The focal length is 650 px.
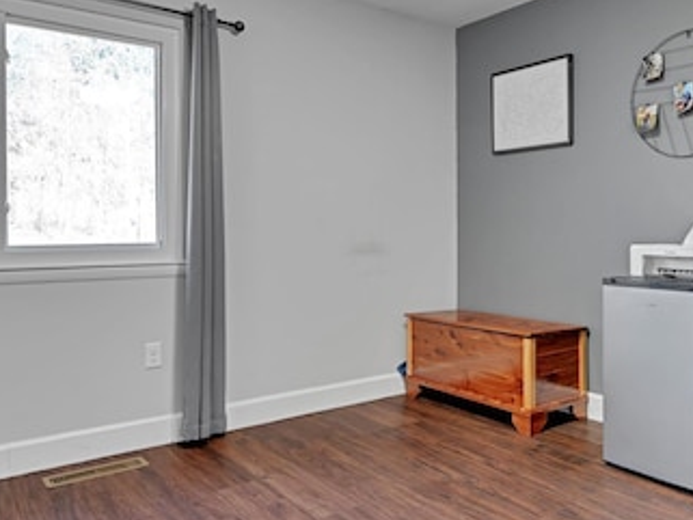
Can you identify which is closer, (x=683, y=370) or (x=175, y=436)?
(x=683, y=370)

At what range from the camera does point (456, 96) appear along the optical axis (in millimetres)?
4530

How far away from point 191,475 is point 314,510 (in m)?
0.72

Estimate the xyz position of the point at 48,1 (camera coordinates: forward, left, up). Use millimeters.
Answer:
(3179, 1353, 1213)

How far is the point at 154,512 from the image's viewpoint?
2.71 metres

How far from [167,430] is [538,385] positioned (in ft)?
6.32

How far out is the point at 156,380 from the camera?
140 inches

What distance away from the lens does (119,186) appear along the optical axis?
3469 millimetres

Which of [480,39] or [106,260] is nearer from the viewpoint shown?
[106,260]

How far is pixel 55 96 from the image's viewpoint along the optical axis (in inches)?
130

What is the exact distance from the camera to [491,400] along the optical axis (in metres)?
3.57

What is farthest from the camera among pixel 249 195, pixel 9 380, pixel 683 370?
pixel 249 195

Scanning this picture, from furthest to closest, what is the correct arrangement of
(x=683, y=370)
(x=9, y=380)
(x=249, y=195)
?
(x=249, y=195)
(x=9, y=380)
(x=683, y=370)

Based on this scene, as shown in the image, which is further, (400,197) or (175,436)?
(400,197)

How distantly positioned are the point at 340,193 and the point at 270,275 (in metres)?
0.67

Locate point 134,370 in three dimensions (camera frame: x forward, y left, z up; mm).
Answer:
(3481, 1022, -535)

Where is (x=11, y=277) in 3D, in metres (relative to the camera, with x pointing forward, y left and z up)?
(3.15, 1.45, -0.06)

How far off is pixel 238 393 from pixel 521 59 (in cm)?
264

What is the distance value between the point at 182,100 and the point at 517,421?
245 cm

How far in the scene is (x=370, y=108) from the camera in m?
4.16

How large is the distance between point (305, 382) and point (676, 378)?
213cm

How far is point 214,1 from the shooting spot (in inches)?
141

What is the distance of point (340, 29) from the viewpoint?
402 centimetres
